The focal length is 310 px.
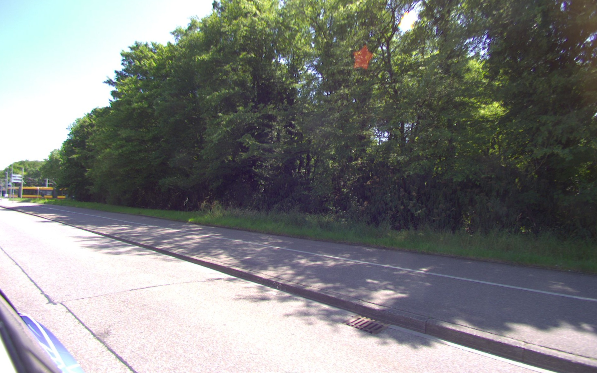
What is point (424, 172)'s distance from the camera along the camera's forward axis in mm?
11639

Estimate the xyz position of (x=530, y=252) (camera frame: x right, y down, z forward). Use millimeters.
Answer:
(5766, 1586, 7554)

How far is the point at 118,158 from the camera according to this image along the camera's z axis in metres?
23.5

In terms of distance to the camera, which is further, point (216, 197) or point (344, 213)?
point (216, 197)

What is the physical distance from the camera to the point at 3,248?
27.4 ft

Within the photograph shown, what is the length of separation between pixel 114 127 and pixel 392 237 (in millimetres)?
26962

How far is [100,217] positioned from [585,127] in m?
25.0

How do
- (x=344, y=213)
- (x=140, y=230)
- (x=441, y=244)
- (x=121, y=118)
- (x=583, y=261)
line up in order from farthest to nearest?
(x=121, y=118), (x=344, y=213), (x=140, y=230), (x=441, y=244), (x=583, y=261)

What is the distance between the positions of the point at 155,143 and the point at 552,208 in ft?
90.0

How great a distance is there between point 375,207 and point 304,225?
301 centimetres

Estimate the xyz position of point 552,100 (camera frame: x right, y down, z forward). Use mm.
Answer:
(7414, -2363, 8903)

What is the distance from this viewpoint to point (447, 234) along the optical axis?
1049 cm

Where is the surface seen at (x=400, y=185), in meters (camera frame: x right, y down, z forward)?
(4.07, 0.00, 11.87)

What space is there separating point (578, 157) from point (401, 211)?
16.0 feet

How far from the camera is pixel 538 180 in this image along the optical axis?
9.93 meters

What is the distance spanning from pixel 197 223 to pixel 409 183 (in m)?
10.1

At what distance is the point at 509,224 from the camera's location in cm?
993

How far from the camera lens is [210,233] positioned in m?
12.9

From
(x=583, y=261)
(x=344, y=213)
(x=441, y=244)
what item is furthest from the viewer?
(x=344, y=213)

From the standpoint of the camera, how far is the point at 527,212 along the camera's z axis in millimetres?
10339

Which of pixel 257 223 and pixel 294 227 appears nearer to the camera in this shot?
pixel 294 227

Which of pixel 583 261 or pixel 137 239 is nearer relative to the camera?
pixel 583 261

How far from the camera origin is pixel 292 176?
20861 millimetres
